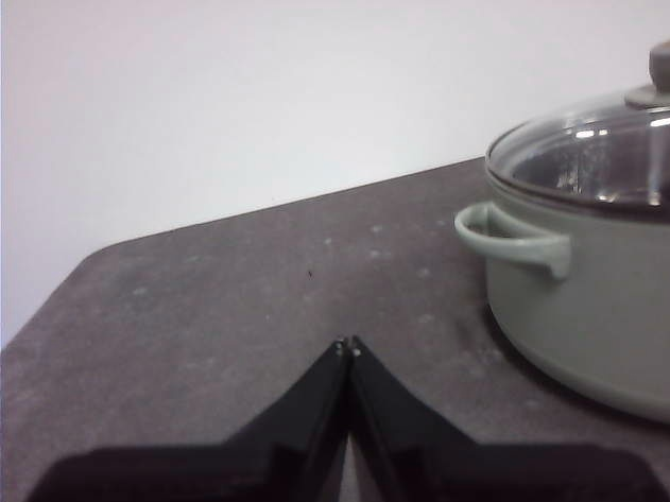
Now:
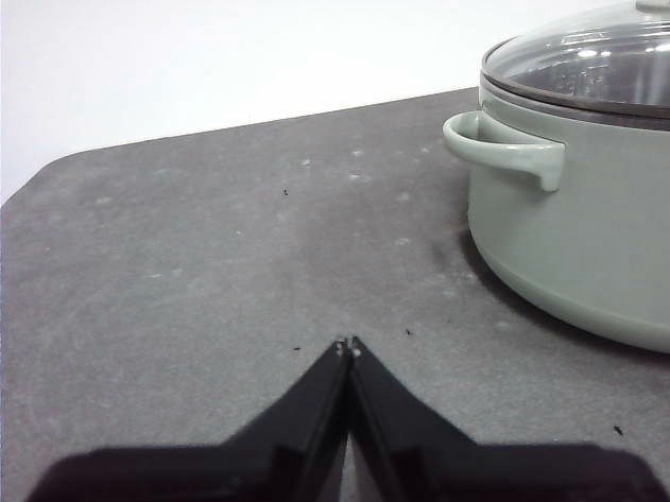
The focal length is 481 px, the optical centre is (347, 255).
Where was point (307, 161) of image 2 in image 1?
[329, 241]
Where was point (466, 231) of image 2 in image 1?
[488, 307]
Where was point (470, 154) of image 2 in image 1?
[481, 248]
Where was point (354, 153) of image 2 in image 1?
[373, 229]
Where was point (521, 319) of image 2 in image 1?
[550, 398]
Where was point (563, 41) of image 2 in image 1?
[563, 125]
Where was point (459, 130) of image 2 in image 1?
[469, 223]
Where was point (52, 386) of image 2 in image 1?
hidden
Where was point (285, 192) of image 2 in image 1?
[309, 273]
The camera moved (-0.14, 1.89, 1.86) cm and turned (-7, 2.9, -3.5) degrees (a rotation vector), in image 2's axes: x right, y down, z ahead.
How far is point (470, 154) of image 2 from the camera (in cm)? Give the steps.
In image 1: (481, 248)
Lens distortion: small
Without the rotation = (481, 248) rotated by (7, -2.9, 3.5) degrees = (458, 197)
Parallax in y = 197 - 154 = 43 px
Pixels from centre = 197 - 255 = -58 px
Depth = (focal length * move down - pixels from centre * move ahead) / parallax = (481 * 1.89 - (-58) * 1.86) / 43 = (909.09 - (-107.88)) / 43 = 1016.97 / 43 = 23.7 cm
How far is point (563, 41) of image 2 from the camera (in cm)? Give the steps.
In image 1: (563, 125)
Lens distortion: small
Without the rotation = (563, 125) rotated by (7, -2.9, 3.5) degrees = (552, 76)
Parallax in y = 76 - 41 = 35 px
Pixels from centre = 76 - 255 = -179 px
Depth = (focal length * move down - pixels from centre * move ahead) / parallax = (481 * 1.89 - (-179) * 1.86) / 35 = (909.09 - (-332.94)) / 35 = 1242.03 / 35 = 35.5 cm
